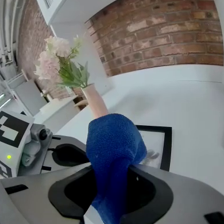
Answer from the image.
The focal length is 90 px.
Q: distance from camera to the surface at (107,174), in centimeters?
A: 7.4 centimeters
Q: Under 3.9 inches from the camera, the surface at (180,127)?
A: No
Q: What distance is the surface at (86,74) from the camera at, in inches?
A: 9.6 inches
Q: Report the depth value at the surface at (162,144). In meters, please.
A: 0.146 meters
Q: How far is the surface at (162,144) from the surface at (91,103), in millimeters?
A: 238 millimeters
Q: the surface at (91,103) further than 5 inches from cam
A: Yes
